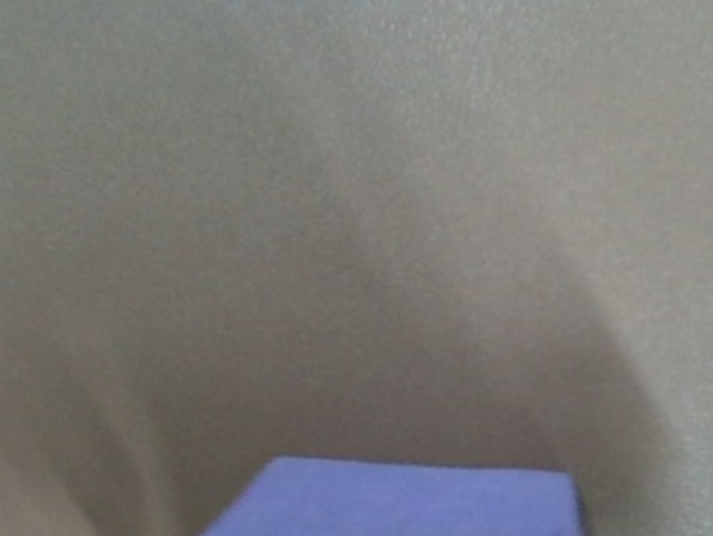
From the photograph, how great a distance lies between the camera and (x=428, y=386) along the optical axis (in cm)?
16.1

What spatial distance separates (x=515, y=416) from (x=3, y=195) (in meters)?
0.115

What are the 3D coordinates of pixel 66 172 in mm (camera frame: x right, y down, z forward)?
(-59, -19, 174)

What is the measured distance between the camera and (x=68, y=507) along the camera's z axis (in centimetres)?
18.0

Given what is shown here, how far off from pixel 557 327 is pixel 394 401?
35mm

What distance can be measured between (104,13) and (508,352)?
104 mm

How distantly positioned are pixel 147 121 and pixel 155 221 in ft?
0.065

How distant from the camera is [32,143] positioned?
0.575ft

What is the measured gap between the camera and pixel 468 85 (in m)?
0.156

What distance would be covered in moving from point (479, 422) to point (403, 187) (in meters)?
0.048

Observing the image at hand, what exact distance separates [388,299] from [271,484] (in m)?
0.042

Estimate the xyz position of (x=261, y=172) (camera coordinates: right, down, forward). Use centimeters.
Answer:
(-1.8, -1.8, 16.6)

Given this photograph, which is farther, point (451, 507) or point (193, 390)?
point (193, 390)

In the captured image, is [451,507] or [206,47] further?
[206,47]

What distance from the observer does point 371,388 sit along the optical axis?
0.164 meters

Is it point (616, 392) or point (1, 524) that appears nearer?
point (616, 392)

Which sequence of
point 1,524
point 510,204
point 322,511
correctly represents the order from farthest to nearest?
1. point 1,524
2. point 510,204
3. point 322,511

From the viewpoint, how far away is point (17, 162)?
17.6 centimetres

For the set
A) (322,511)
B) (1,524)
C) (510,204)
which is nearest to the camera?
(322,511)

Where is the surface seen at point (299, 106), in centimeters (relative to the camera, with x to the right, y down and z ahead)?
(-1.1, -3.1, 16.3)

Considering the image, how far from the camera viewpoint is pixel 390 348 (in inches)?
6.39

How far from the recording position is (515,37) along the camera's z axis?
0.505 feet

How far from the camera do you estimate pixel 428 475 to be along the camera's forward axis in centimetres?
15.6
